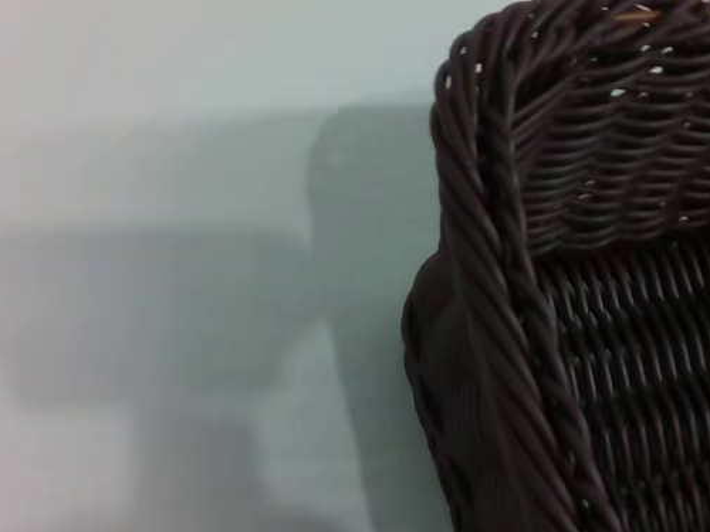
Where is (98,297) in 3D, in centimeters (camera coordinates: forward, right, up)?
(27.9, -8.2, -1.0)

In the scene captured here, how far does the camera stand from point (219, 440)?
0.269 meters

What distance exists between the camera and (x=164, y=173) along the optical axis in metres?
0.299

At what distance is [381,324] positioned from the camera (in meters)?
0.294

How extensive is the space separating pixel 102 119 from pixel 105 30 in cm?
3.6

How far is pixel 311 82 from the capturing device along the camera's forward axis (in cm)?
32.5

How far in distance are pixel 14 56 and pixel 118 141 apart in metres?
0.047

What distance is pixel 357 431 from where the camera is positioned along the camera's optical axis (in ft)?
0.913

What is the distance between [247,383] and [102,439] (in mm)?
46

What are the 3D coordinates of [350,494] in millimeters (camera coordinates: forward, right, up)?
(271, -2, -72)

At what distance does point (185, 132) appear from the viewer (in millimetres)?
306

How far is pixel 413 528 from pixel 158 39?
0.635 ft

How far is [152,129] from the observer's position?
0.304 m

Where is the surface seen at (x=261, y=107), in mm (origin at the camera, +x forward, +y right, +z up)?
(317, -34, 58)

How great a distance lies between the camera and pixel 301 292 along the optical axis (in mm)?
293

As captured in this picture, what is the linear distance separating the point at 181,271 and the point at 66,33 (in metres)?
0.098

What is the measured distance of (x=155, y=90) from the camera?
310 millimetres

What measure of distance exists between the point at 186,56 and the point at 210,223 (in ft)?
0.220
